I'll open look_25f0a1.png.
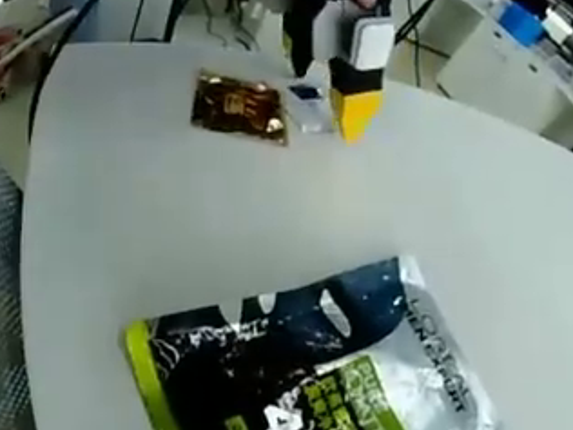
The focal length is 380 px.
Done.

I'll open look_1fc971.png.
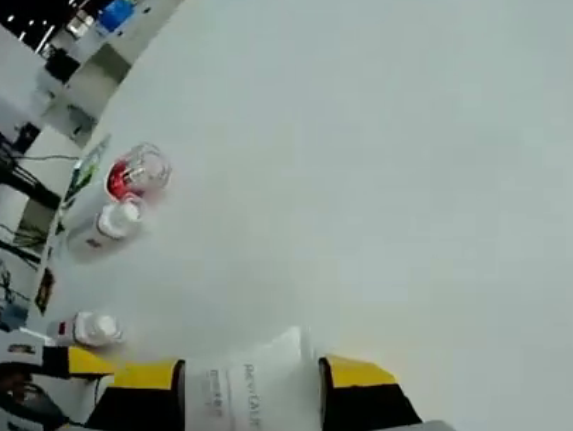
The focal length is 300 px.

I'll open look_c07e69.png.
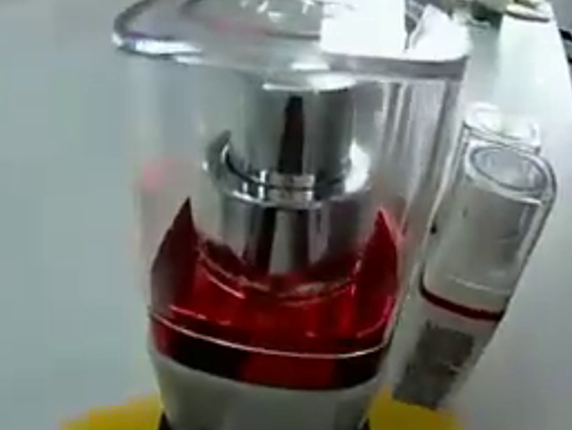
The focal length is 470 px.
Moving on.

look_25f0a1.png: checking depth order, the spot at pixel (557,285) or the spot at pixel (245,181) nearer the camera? spot at pixel (245,181)
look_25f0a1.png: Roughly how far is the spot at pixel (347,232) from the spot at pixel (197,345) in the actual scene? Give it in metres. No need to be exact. 0.11
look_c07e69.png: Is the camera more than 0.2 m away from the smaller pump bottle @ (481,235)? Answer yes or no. No
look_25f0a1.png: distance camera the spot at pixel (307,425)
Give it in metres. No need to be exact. 0.13
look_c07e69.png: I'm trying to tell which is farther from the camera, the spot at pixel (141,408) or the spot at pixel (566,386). spot at pixel (566,386)
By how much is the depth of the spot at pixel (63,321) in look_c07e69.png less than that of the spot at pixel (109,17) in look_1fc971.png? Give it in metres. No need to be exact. 1.83
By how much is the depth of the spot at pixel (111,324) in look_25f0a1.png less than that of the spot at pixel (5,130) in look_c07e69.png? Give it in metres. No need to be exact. 0.23
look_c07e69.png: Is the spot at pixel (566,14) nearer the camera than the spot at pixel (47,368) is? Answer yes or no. No
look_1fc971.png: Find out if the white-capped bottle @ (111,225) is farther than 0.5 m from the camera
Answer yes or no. No
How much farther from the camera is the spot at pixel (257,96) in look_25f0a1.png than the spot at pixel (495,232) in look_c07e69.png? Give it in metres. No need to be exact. 0.15
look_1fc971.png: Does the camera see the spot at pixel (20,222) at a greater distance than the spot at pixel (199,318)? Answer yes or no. Yes
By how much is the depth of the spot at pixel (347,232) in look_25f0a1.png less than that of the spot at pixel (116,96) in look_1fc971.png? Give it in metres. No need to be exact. 0.32
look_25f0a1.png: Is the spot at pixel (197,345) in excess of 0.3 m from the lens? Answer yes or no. No
